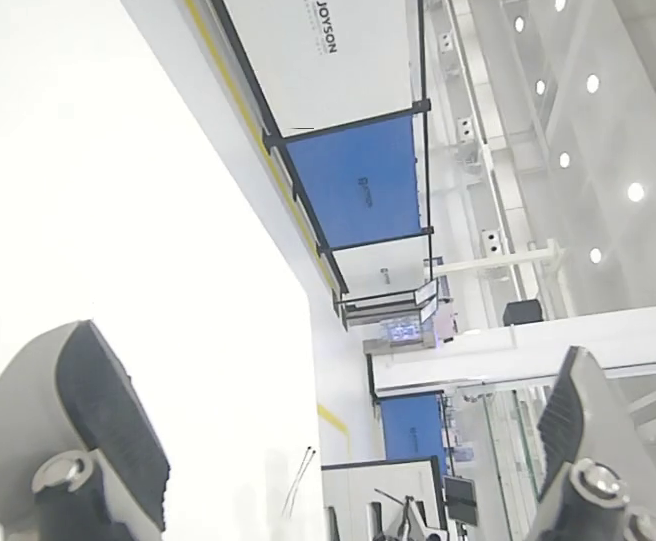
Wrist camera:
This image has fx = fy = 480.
**Tell me the distance from the viewpoint to the point at (339,424). Use feet.**
10.9

**So which is further, the point at (356,302) or the point at (362,524)?**
point at (356,302)

**Depth reading at the point at (237,299), in feet?**
1.9

